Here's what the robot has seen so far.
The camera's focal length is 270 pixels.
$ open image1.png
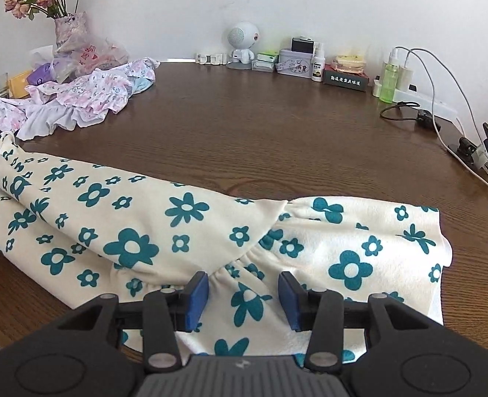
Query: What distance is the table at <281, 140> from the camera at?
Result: Around 342 mm.
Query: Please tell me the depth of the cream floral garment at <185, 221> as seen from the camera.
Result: Around 158 mm.
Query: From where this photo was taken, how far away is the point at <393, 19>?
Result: Around 519 mm.
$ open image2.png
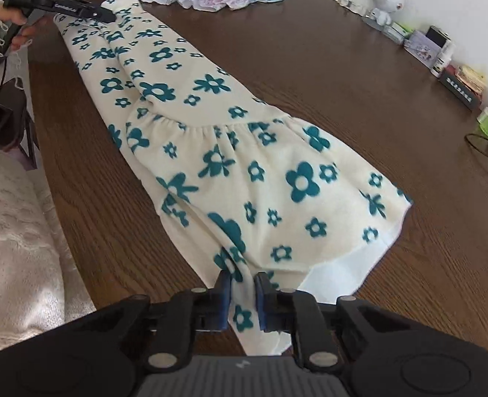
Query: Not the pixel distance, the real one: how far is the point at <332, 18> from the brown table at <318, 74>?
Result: Around 316 mm.
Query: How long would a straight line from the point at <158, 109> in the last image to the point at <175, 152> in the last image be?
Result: Around 46 mm.
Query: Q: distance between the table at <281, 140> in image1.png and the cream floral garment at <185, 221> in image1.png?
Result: Around 218 mm.
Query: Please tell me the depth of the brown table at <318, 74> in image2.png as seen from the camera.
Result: Around 335 mm.
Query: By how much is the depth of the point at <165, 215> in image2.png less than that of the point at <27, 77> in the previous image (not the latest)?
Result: 441 mm.
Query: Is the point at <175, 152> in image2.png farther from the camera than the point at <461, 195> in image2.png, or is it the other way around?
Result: The point at <461, 195> in image2.png.
